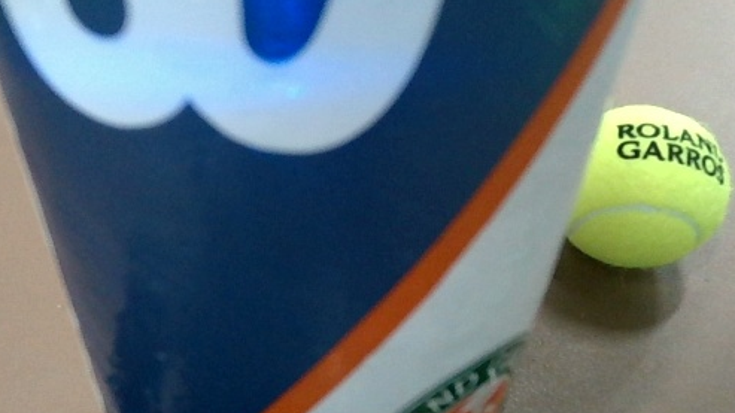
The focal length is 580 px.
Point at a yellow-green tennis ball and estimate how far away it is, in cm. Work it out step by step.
Position in the image: (658, 182)
Opposite edges: (633, 268), (679, 114)
Size in pixels = √((679 - 633)² + (268 - 114)²) = 161 px
Actual size ≈ 6.3 cm
Depth = focal length × actual size / size in pixels = 580 × 6.3 / 161 = 22.7 cm
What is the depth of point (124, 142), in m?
0.053
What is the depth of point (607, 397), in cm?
20.8
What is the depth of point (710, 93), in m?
0.351
